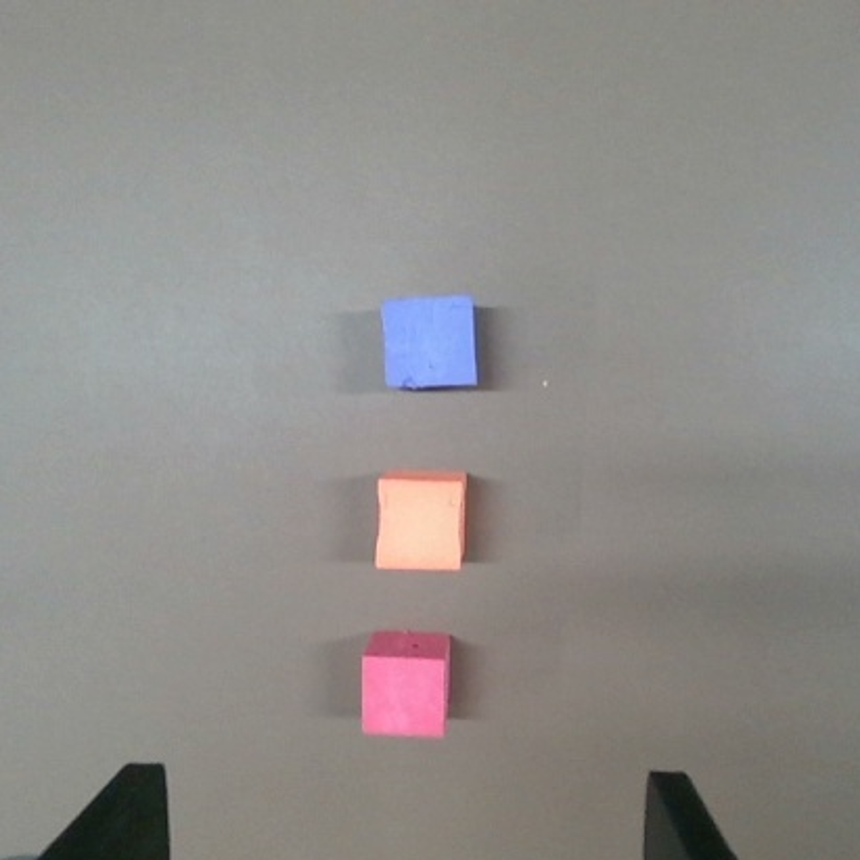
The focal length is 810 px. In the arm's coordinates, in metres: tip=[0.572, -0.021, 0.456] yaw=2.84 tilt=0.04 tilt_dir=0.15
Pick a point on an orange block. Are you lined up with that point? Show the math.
Orange block: pixel (421, 503)
Going straight down, the gripper lands at: (469, 528)
Gap right in the image: about -0.031 m
Gap up in the image: about 0.026 m
Image right, in the arm's axes = (cos(yaw), sin(yaw)) = (cos(2.84), sin(2.84)) = (-0.955, 0.297)
Image up, in the arm's axes = (-sin(yaw), cos(yaw)) = (-0.297, -0.955)
Move = gap right * image right + gap up * image up = -0.031 * (-0.955, 0.297) + 0.026 * (-0.297, -0.955) = (0.022, -0.034) m
Target = tip + move = (0.572, -0.021) + (0.022, -0.034) = (0.594, -0.055) m
Length of the move = sqrt(0.022^2 + (-0.034)^2) = 0.040 m
Lined up (within 0.02 m)? 0.040 >= 0.02, so no
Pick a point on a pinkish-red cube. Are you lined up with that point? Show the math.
Pinkish-red cube: pixel (406, 664)
Going straight down, the gripper lands at: (469, 528)
Gap right in the image: about -0.044 m
Gap up in the image: about -0.090 m
Image right, in the arm's axes = (cos(yaw), sin(yaw)) = (cos(2.84), sin(2.84)) = (-0.955, 0.297)
Image up, in the arm's axes = (-sin(yaw), cos(yaw)) = (-0.297, -0.955)
Move = gap right * image right + gap up * image up = -0.044 * (-0.955, 0.297) + (-0.090) * (-0.297, -0.955) = (0.069, 0.073) m
Target = tip + move = (0.572, -0.021) + (0.069, 0.073) = (0.641, 0.052) m
Length of the move = sqrt(0.069^2 + 0.073^2) = 0.100 m
Lined up (within 0.02 m)? 0.100 >= 0.02, so no
